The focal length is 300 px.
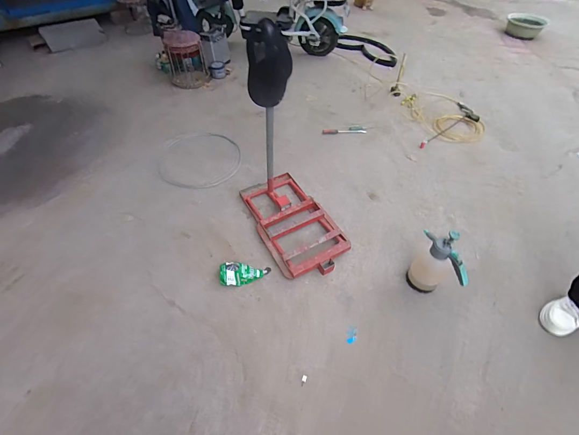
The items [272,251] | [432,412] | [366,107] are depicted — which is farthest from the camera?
[366,107]

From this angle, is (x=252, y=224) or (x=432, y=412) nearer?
(x=432, y=412)

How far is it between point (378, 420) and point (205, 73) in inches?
93.03

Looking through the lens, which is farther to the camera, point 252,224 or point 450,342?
point 252,224

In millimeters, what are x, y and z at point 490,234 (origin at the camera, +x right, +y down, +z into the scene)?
(926, 81, 1389)

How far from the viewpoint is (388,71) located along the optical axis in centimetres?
227.2

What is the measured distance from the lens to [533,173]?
5.548 ft

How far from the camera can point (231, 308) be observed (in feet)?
3.974

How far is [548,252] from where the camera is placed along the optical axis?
136.1 cm

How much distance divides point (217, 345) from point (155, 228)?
2.225 feet

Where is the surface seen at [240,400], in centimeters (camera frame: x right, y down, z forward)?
(-16.2, 59.6, 98.5)

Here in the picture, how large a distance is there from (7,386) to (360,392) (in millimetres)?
1191

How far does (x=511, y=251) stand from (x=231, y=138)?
63.22 inches

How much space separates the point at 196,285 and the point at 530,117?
2380mm

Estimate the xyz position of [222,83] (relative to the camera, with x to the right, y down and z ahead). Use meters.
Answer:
(-0.507, -1.008, 2.276)

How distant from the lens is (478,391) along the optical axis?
1020 mm

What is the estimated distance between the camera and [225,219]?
1494 mm

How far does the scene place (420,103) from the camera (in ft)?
6.821

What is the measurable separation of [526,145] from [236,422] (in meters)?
2.171

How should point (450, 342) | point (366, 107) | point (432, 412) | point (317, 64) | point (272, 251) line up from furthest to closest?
point (317, 64) > point (366, 107) > point (272, 251) > point (450, 342) > point (432, 412)

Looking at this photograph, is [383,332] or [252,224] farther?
[252,224]

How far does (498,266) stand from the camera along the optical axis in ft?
4.328

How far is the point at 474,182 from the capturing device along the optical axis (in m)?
1.643
